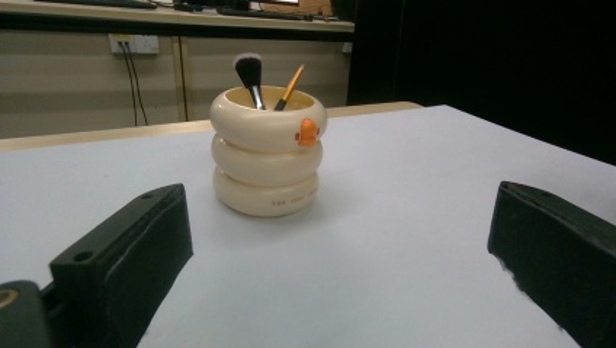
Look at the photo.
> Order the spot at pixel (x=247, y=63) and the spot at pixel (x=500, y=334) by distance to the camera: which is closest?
The spot at pixel (x=500, y=334).
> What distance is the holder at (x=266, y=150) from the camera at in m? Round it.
Approximately 0.25 metres.
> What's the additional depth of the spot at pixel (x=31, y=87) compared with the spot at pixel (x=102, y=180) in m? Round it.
Approximately 0.83 metres.
